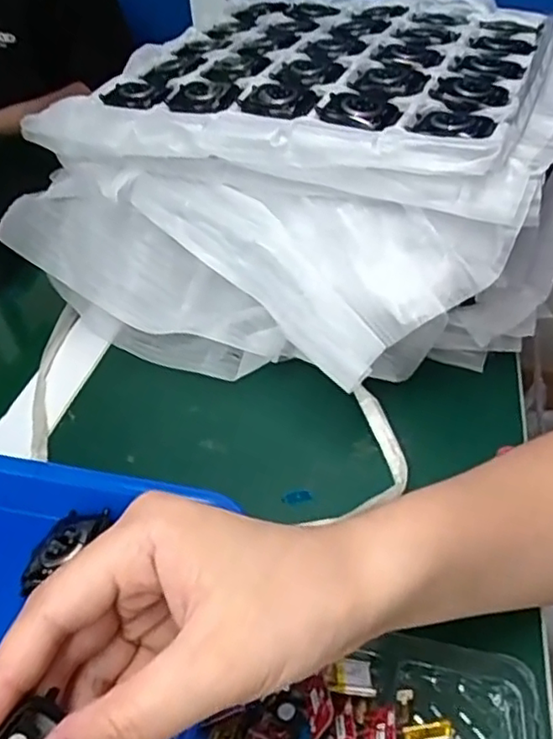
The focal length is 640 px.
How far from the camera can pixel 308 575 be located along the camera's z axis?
210mm

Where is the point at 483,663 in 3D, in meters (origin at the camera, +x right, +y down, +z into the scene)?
(0.089, 0.126, 0.285)

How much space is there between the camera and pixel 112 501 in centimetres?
32.8

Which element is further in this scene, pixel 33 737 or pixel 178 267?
pixel 178 267

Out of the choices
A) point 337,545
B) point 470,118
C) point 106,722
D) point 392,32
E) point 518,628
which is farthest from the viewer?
point 392,32

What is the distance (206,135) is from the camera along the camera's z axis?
1.262ft

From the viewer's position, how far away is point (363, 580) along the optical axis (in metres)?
0.216

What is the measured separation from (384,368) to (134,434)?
0.166 m

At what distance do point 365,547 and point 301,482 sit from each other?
156mm

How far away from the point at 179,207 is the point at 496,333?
224mm

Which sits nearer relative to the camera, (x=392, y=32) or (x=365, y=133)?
(x=365, y=133)

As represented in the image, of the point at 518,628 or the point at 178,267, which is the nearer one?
the point at 518,628

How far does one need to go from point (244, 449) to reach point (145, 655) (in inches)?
6.94

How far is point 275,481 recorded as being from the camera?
378 millimetres

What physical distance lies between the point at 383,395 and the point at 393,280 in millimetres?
83

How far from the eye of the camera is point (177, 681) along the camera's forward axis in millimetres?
186

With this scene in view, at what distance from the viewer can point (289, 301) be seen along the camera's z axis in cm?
38.0

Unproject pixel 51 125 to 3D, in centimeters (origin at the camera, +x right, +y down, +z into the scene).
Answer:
(-15.8, -17.2, 43.7)

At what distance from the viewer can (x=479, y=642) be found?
289 mm

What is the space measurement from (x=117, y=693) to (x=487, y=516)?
15.3cm

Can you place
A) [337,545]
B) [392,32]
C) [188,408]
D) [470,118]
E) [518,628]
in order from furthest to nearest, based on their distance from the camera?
[392,32]
[188,408]
[470,118]
[518,628]
[337,545]

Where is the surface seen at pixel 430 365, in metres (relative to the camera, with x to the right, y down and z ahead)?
(0.105, -0.003, 0.437)

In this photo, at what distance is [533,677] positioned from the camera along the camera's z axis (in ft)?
0.918
